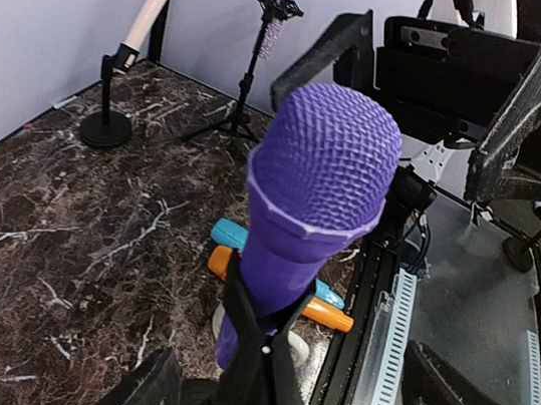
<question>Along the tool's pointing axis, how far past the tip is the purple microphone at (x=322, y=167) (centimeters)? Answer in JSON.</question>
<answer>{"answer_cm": 2.7}</answer>
